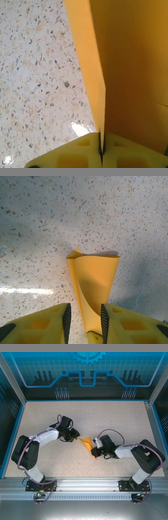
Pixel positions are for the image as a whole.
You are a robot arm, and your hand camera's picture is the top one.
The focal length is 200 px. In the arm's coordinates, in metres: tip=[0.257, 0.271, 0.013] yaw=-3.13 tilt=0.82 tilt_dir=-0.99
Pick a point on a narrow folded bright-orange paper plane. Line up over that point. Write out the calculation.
Narrow folded bright-orange paper plane: at (151, 37)
Going straight down, the gripper lands at: (109, 142)
Gap right in the image ≈ 0.027 m
Gap up in the image ≈ 0.047 m
Image right, in the arm's axes = (cos(yaw), sin(yaw)) = (cos(-3.13), sin(-3.13)) = (-1.000, -0.012)
Image up, in the arm's axes = (-sin(yaw), cos(yaw)) = (0.012, -1.000)
Move = gap right · image right + gap up · image up = 0.027 · (-1.000, -0.012) + 0.047 · (0.012, -1.000) = (-0.026, -0.047) m
Goal = tip + move = (0.257, 0.271) + (-0.026, -0.047) = (0.231, 0.224) m
Distance to move = √((-0.026)² + (-0.047)²) = 0.054 m
Already lined up (within 0.02 m)? 0.054 ≥ 0.02, so no
